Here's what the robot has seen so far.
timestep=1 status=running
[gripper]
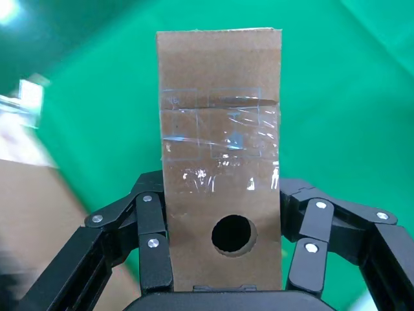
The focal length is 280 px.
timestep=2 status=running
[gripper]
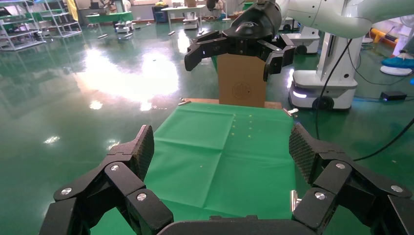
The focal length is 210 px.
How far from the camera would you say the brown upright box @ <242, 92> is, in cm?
176.4 centimetres
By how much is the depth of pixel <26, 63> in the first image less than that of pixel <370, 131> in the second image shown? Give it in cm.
129.2 centimetres
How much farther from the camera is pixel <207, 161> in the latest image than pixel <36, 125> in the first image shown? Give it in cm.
33.0 centimetres
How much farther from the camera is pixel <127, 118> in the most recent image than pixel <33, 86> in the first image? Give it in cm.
182.8 centimetres
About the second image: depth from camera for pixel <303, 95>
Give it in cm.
199.1 centimetres
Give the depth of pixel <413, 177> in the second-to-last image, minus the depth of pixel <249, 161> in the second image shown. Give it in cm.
-29.8 centimetres
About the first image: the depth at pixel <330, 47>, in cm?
49.9 centimetres
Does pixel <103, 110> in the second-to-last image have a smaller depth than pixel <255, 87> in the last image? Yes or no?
yes
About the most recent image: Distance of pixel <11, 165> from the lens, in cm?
172.0 centimetres
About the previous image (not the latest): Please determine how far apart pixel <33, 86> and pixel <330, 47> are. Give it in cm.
51.5 centimetres
